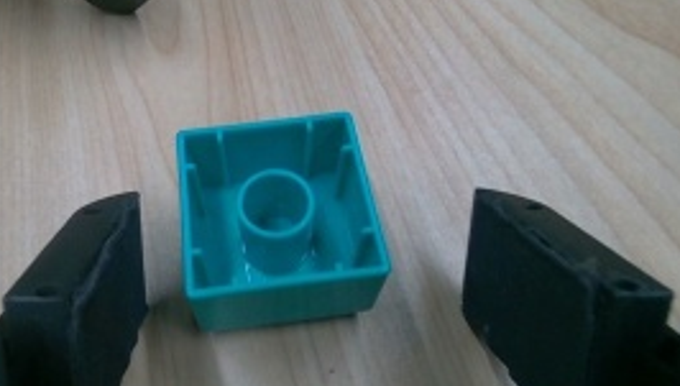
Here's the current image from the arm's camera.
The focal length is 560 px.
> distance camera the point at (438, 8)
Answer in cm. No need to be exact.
15
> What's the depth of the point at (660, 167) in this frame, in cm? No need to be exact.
13
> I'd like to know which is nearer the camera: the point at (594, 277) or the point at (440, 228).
point at (594, 277)
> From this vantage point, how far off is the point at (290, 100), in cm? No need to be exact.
13
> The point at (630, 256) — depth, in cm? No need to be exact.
12
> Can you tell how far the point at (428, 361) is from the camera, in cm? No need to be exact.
10
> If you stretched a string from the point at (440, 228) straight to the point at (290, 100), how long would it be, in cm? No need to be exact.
5
